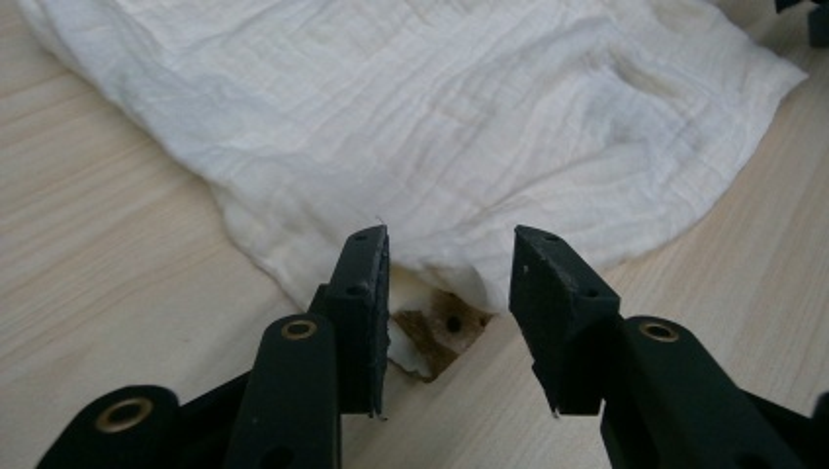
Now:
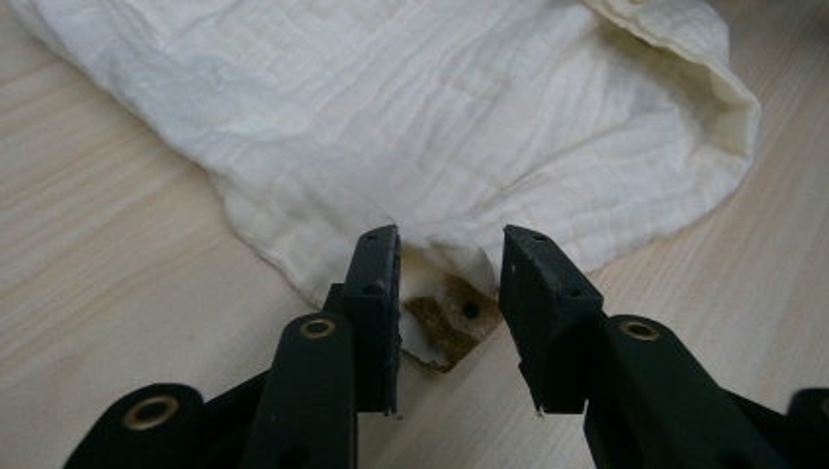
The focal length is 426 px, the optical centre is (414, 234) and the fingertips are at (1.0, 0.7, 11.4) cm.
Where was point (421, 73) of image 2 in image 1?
[412, 99]
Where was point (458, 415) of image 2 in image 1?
[437, 419]
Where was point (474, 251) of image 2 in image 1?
[462, 264]
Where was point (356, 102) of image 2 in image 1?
[351, 123]
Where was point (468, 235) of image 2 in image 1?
[457, 249]
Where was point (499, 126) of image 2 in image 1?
[484, 150]
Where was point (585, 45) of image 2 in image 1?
[566, 79]
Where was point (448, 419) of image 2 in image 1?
[428, 423]
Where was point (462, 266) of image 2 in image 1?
[451, 279]
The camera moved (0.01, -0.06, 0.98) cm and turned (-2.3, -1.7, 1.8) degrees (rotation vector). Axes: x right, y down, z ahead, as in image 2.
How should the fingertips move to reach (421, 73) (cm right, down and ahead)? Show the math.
Match in image 1: (412, 99)
Lens distortion: small
With the camera's turn undone = (412, 99) rotated by (2.3, 1.7, -1.8) degrees = (420, 80)
Disparity in y = 80 − 73 = 7 px, too small to triangulate
Depth ≈ 17.7 cm
Right of the camera = (x − centre x) × depth ÷ focal length = (421 − 414) × 17.7 ÷ 426 = 0.3 cm
Down from the camera = (y − centre y) × depth ÷ focal length = (73 − 234) × 17.7 ÷ 426 = -6.7 cm
Offset = (right, down, depth) − fingertips = (0.3, -6.7, 17.7) − (1.0, 0.7, 11.4) = (-0.7, -7.4, 6.3) cm
Between the fingers? no
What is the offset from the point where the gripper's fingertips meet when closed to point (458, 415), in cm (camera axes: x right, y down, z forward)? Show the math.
Match in image 1: (437, 419)
Lens distortion: small, but the shift is too small to rely on once the turn is undone
Depth ≈ 12.1 cm
Right of the camera = (x − centre x) × depth ÷ focal length = (458 − 414) × 12.1 ÷ 426 = 1.2 cm
Down from the camera = (y − centre y) × depth ÷ focal length = (415 − 234) × 12.1 ÷ 426 = 5.1 cm
Offset = (right, down, depth) − fingertips = (1.2, 5.1, 12.1) − (1.0, 0.7, 11.4) = (0.2, 4.4, 0.7) cm
Between the fingers? no
